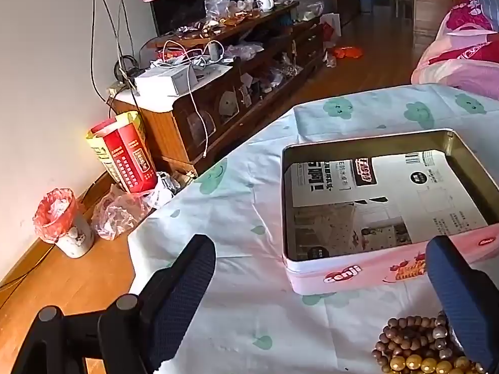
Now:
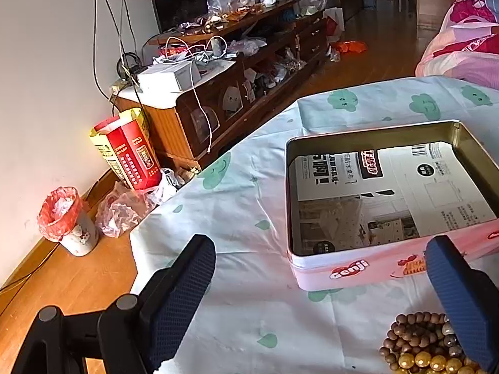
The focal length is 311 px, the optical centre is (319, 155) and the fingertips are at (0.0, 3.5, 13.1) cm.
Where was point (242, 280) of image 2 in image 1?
[238, 283]
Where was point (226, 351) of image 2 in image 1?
[221, 351]
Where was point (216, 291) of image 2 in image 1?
[212, 293]
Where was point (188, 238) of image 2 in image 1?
[187, 239]
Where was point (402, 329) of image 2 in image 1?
[394, 333]
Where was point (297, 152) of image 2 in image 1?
[293, 159]
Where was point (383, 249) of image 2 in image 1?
[375, 255]
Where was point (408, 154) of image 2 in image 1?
[401, 162]
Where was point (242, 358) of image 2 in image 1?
[237, 359]
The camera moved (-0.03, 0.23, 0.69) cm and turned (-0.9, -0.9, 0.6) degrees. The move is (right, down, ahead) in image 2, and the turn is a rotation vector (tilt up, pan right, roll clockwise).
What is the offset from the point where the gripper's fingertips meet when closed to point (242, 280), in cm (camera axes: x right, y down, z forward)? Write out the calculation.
Same point in image 1: (238, 283)
Lens distortion: too large to triangulate
Depth ~ 22.9 cm
Right of the camera ~ -6.1 cm
Down from the camera ~ 10.1 cm
Offset = (right, down, depth) - fingertips = (-6.1, 10.1, 22.9) - (0.0, 3.5, 13.1) = (-6.1, 6.6, 9.8) cm
Would closing now pinch that exact spot? no
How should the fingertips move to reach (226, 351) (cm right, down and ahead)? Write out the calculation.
Same point in image 1: (221, 351)
Lens distortion: too large to triangulate
Depth ~ 17.8 cm
Right of the camera ~ -6.5 cm
Down from the camera ~ 13.7 cm
Offset = (right, down, depth) - fingertips = (-6.5, 13.7, 17.8) - (0.0, 3.5, 13.1) = (-6.5, 10.2, 4.7) cm
Would closing now pinch that exact spot? no
